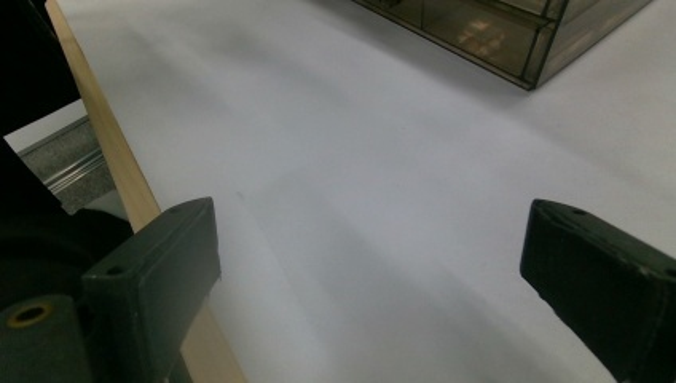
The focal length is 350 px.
Measured point to point, the surface at (184, 197) and the surface at (451, 193) are five inches apart.
Measured from the camera, the surface at (145, 86) is ten inches away.
From where the picture was taken, the surface at (356, 142) is about seven inches away.
Out of the surface at (313, 331) and the surface at (375, 189), closest to the camera is the surface at (313, 331).
Along the camera's viewing axis, the surface at (451, 193) is six inches out.
In this photo, of the surface at (184, 197) and the surface at (410, 233), the one closer to the camera is the surface at (410, 233).
